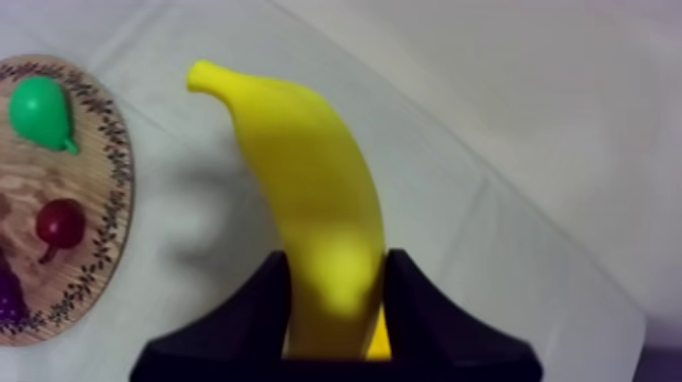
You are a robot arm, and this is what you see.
The estimated distance from the surface at (218, 171) to the surface at (526, 118) is 334 millimetres.
Of the surface at (633, 167) and the surface at (627, 217), the shallower in depth is the surface at (633, 167).
The distance from the camera to the surface at (536, 292) comes out to 493 millimetres.
Of the surface at (526, 118) and the surface at (56, 264), the one sitting further away is the surface at (526, 118).
Looking through the camera, the surface at (40, 71) is about 309 millimetres away.
Along the camera's viewing axis, the surface at (218, 171) is 374 millimetres out.
